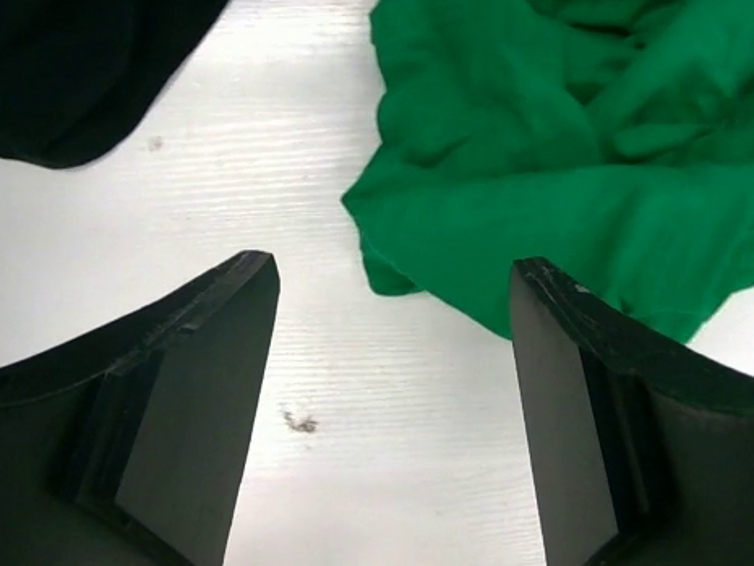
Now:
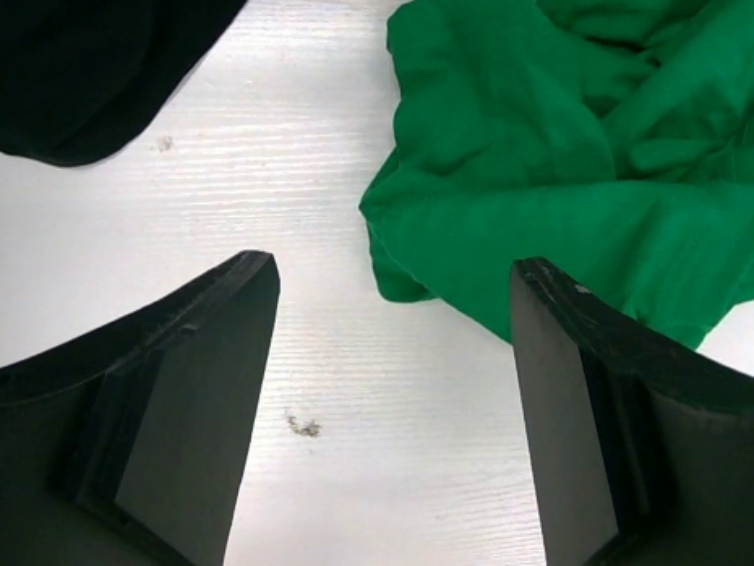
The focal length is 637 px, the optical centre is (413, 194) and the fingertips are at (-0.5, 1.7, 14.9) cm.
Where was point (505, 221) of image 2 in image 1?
[485, 210]
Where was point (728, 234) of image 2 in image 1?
[710, 217]
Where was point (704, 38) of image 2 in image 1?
[687, 19]
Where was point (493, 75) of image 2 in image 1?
[474, 64]
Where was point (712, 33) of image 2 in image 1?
[695, 14]
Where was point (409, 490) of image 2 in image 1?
[408, 486]
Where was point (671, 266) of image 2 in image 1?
[653, 252]
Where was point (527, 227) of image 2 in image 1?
[507, 216]
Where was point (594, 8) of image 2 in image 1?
out of view
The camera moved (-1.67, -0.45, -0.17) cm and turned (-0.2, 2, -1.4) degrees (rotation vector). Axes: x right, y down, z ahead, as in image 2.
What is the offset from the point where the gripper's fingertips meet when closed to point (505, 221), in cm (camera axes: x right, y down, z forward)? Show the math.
In image 1: (485, 210)
Lens distortion: small
Without the rotation = (485, 210) rotated by (0.2, -2, 1.4) degrees = (462, 209)
Disparity in x = 462 - 505 = -43 px
Pixels from centre = 462 - 413 = 49 px
Depth = (focal length * move right - pixels from centre * move ahead) / disparity = (637 * (-1.67) - 49 * (-0.17)) / (-43) = (-1063.79 - (-8.33)) / (-43) = -1055.46 / (-43) = 24.5 cm
Right of the camera = (x - centre x) * depth / focal length = (505 - 413) * 24.5 / 637 = 3.5 cm
Down from the camera = (y - centre y) * depth / focal length = (221 - 194) * 24.5 / 637 = 1.0 cm
Offset = (right, down, depth) - fingertips = (3.5, 1.0, 24.5) - (-0.5, 1.7, 14.9) = (4.0, -0.7, 9.6) cm
Between the fingers? no
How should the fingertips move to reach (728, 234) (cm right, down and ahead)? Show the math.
In image 1: (710, 217)
Lens distortion: small
Without the rotation = (710, 217) rotated by (0.2, -2, 1.4) degrees = (683, 221)
Disparity in x = 683 - 728 = -45 px
Pixels from centre = 683 - 413 = 270 px
Depth = (focal length * move right - pixels from centre * move ahead) / disparity = (637 * (-1.67) - 270 * (-0.17)) / (-45) = (-1063.79 - (-45.9)) / (-45) = -1017.89 / (-45) = 22.6 cm
Right of the camera = (x - centre x) * depth / focal length = (728 - 413) * 22.6 / 637 = 11.2 cm
Down from the camera = (y - centre y) * depth / focal length = (234 - 194) * 22.6 / 637 = 1.4 cm
Offset = (right, down, depth) - fingertips = (11.2, 1.4, 22.6) - (-0.5, 1.7, 14.9) = (11.7, -0.3, 7.7) cm
Between the fingers? no
